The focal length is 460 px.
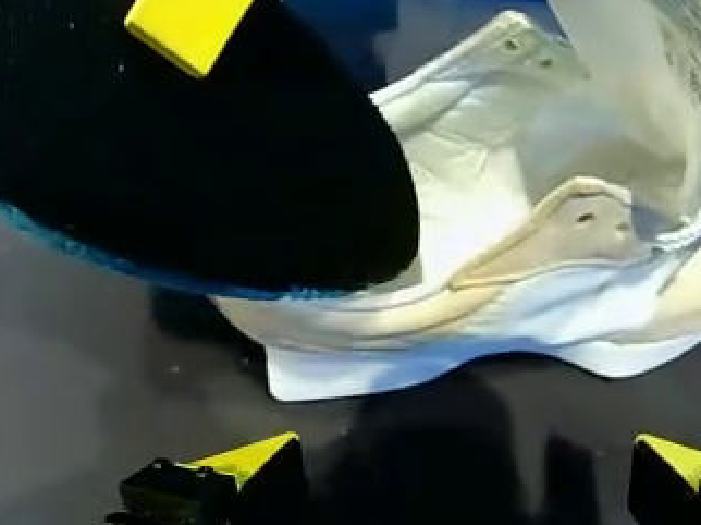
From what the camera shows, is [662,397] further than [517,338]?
Yes

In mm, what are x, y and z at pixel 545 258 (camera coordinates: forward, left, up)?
(116, -52, 1)

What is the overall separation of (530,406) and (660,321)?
0.226ft

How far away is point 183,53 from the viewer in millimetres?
77

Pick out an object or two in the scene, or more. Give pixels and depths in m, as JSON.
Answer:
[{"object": "shoe", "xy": [584, 247], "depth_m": 0.114}]

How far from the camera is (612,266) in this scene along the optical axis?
12.0cm

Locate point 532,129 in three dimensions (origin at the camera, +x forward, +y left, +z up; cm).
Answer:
(16.5, -6.9, 5.3)

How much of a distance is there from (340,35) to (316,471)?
28.8 centimetres

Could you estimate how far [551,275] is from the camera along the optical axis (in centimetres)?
12.0

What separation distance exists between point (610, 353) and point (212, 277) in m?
0.165

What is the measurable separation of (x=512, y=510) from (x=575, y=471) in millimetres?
33

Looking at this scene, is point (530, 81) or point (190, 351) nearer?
point (530, 81)

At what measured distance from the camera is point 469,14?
31.2cm

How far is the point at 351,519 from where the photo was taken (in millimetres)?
177

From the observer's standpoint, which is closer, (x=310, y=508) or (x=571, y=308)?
(x=571, y=308)

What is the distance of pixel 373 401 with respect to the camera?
0.650 feet

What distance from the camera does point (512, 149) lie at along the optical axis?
17.2cm

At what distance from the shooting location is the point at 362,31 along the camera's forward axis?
316 millimetres
